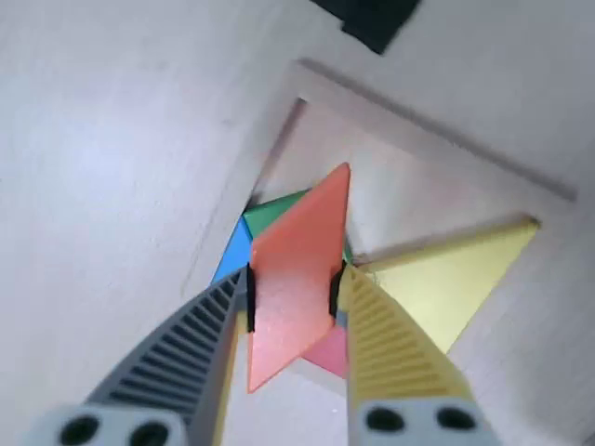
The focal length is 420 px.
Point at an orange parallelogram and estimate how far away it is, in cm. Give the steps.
Location: (303, 246)
Opposite edges: (254, 273), (331, 281)
Span in pixels = √((331 - 254)² + (281 - 273)²) = 77 px
Actual span ≈ 2.3 cm
Distance = focal length · actual span / span in pixels = 420 · 2.3 / 77 = 12.5 cm
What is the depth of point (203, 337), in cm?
9.6
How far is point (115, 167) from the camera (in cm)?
18.5
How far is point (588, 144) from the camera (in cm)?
15.2
